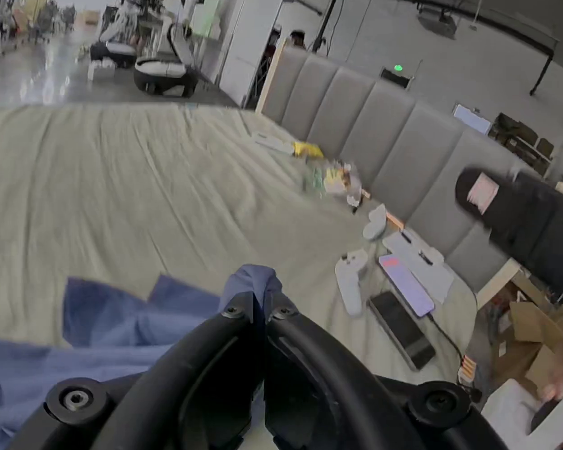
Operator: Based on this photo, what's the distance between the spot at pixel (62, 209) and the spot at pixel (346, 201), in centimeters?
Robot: 67.9 centimeters
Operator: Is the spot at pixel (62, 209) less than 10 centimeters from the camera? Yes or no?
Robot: no
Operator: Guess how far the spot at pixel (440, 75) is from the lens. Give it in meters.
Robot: 4.772 meters
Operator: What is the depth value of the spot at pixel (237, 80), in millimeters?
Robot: 2714 millimeters
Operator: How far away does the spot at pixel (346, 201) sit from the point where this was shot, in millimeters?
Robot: 721 millimeters
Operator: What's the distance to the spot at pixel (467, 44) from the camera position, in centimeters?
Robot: 395.8 centimeters
